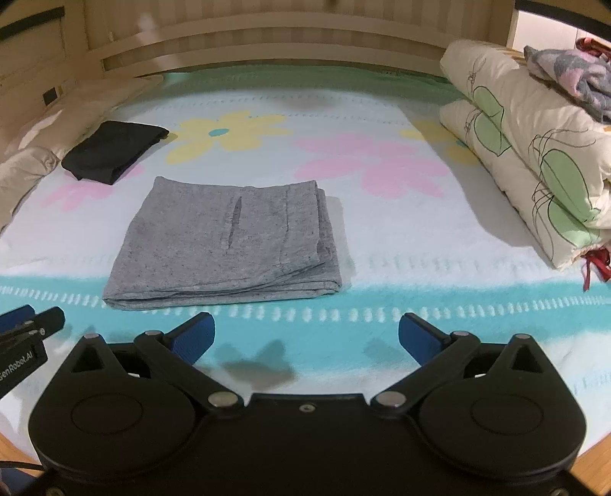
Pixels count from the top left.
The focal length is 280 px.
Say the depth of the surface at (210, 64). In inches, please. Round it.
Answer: 36
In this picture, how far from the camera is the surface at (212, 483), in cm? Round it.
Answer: 3
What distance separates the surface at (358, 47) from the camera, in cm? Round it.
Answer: 86
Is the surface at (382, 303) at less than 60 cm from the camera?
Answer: yes
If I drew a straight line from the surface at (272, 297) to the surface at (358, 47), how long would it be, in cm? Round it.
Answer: 103
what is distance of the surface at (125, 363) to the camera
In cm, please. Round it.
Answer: 8
